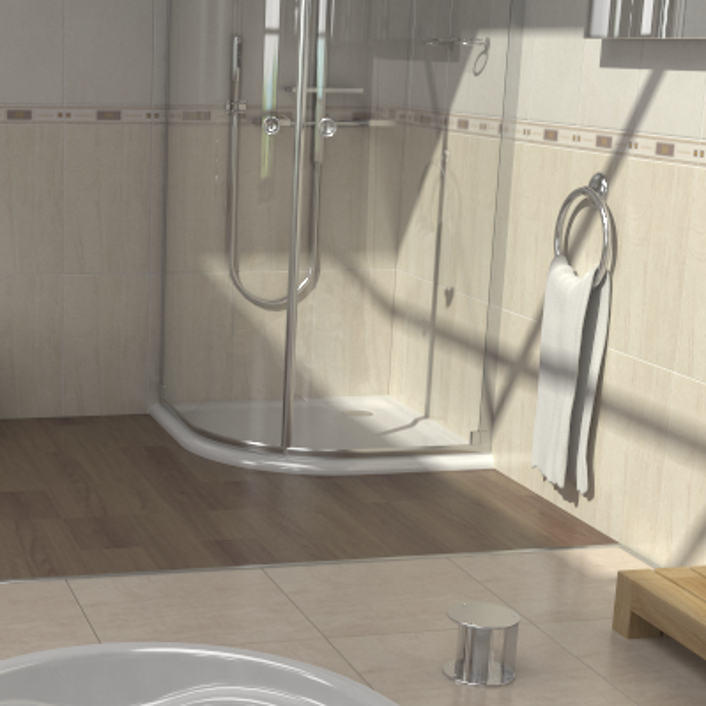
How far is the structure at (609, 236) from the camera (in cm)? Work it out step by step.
Edges: (603, 173), (603, 277)
True size ≈ 28.1 cm
Size in the image = 277 - 173 = 104 px
Focal length ≈ 1570 px
Distance from the camera = focal length × true size / size in the image = 1570 × 28.1 / 104 = 424.2 cm
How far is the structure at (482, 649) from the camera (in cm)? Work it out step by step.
Edges: (481, 602), (481, 686)
True size ≈ 17.6 cm
Size in the image = 686 - 602 = 84 px
Distance from the camera = focal length × true size / size in the image = 1570 × 17.6 / 84 = 329.0 cm
